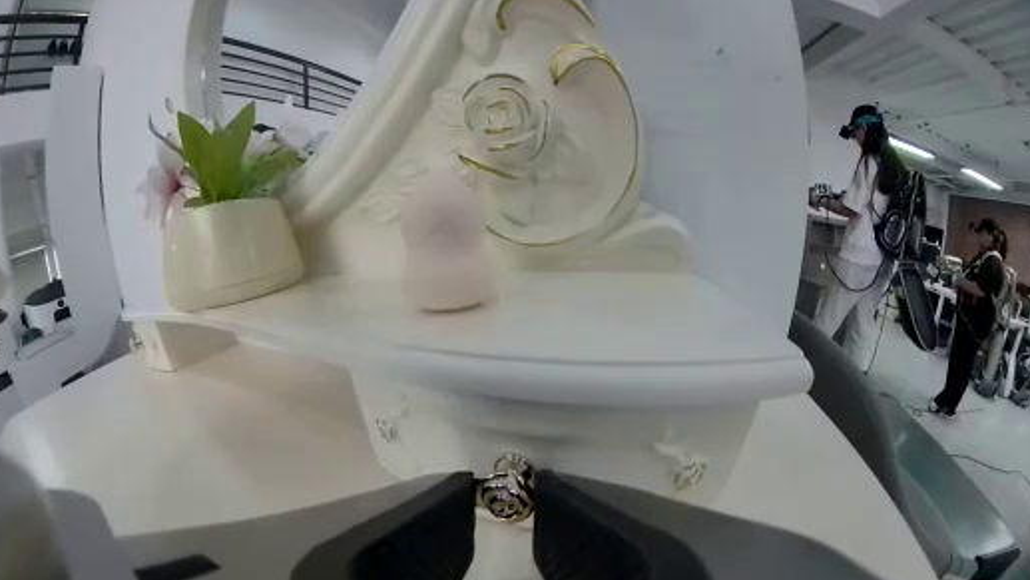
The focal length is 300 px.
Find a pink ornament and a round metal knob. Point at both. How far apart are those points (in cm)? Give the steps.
Pink ornament: pixel (447, 252), depth ≈ 11.4 cm
Round metal knob: pixel (509, 493), depth ≈ 10.3 cm
Offset in the image plane ≈ 9.4 cm
Depth offset = 11.4 - 10.3 = 1.1 cm
Straight-line distance = √(offset in the image plane² + depth offset²) = √(9.4² + 1.1²) = 9.5 cm
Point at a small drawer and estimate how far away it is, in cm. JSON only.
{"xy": [544, 415], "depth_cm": 10.3}
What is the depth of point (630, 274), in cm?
18.1
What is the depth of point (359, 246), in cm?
24.3
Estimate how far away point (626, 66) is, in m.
0.17
